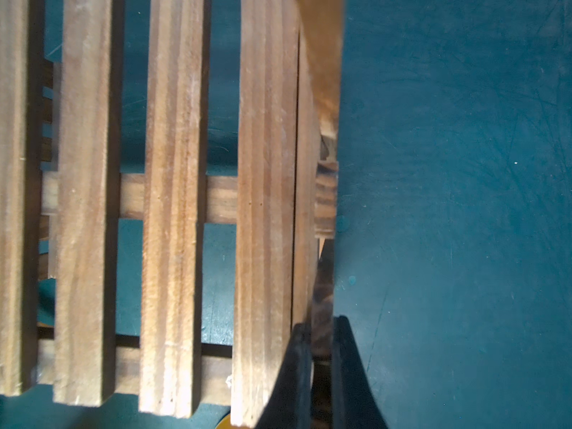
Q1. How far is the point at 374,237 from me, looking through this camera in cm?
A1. 23.5

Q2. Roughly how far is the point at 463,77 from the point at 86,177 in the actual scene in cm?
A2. 29.9

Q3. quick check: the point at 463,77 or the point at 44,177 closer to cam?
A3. point at 44,177

